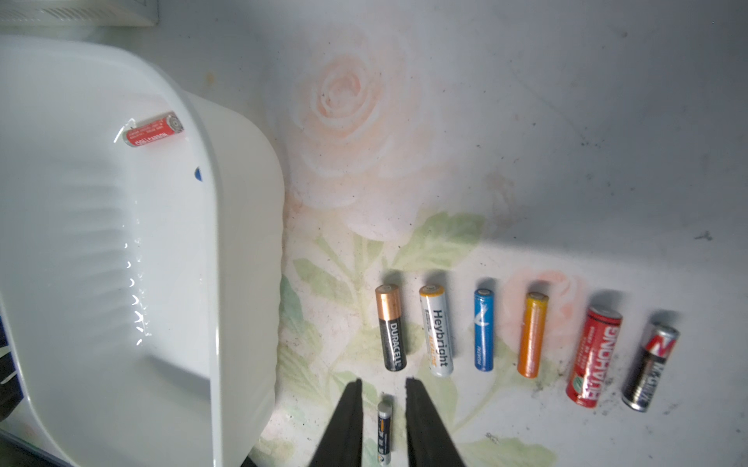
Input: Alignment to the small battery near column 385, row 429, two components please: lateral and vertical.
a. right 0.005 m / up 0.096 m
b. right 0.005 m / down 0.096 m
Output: b
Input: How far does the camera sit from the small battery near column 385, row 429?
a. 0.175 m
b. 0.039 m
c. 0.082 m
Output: a
